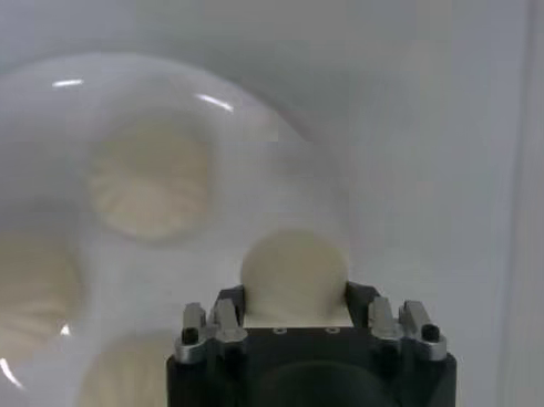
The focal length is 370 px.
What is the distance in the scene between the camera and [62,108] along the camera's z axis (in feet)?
0.81

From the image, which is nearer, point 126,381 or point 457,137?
point 126,381

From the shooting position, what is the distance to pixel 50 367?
25.2cm

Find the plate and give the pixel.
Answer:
(289, 166)

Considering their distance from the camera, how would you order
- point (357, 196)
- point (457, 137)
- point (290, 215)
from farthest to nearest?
point (457, 137) → point (357, 196) → point (290, 215)

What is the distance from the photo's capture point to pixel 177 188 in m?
0.28

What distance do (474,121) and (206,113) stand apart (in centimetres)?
26.8

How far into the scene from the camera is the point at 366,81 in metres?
0.33

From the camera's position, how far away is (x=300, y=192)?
0.29 m

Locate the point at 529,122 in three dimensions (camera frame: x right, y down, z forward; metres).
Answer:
(0.273, -0.086, 0.379)

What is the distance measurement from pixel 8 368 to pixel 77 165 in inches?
5.65

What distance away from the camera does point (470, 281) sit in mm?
364

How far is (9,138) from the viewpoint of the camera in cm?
23.8

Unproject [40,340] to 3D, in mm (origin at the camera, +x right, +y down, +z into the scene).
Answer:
(-143, 85, 226)

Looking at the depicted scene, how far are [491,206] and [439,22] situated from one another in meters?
0.19

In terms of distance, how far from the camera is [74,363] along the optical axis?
0.26 metres

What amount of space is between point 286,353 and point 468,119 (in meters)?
0.32

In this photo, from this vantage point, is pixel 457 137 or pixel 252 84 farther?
pixel 457 137
